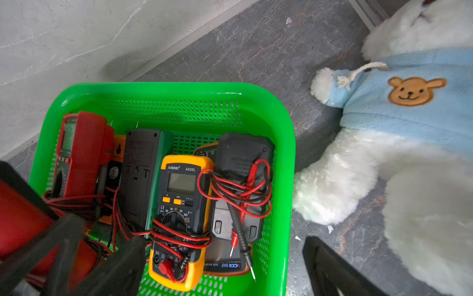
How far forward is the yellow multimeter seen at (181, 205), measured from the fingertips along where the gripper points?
3.3 inches.

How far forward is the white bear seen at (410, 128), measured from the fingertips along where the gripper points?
3.8 inches.

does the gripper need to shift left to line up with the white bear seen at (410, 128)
No.

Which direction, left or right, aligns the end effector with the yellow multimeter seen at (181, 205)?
Left.

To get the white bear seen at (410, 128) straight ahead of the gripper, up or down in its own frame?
Up.

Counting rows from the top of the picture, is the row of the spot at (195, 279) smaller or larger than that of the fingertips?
Larger.

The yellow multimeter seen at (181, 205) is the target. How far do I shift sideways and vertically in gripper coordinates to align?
Left 2.2 inches / down 2.2 inches.

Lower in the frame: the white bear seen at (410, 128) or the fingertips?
The fingertips.

